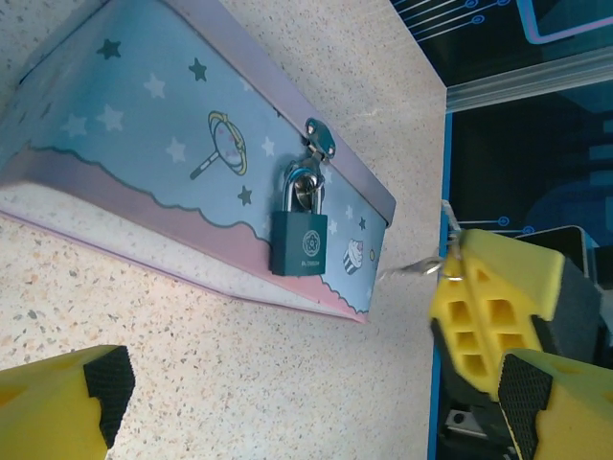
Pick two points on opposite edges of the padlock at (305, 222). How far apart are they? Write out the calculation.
True size: about 2.2 cm
Edges: (272, 221), (327, 223)
Apparent size = sqrt((327 - 272)^2 + (223 - 221)^2) = 55 px
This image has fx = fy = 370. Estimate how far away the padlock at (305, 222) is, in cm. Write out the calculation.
Depth = focal length * true size / apparent size = 370 * 2.2 / 55 = 14.8 cm
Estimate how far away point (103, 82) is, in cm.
9.8
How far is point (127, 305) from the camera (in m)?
0.223
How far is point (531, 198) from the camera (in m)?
0.643
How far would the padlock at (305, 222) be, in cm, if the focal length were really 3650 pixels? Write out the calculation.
Depth = focal length * true size / apparent size = 3650 * 2.2 / 55 = 146.0 cm
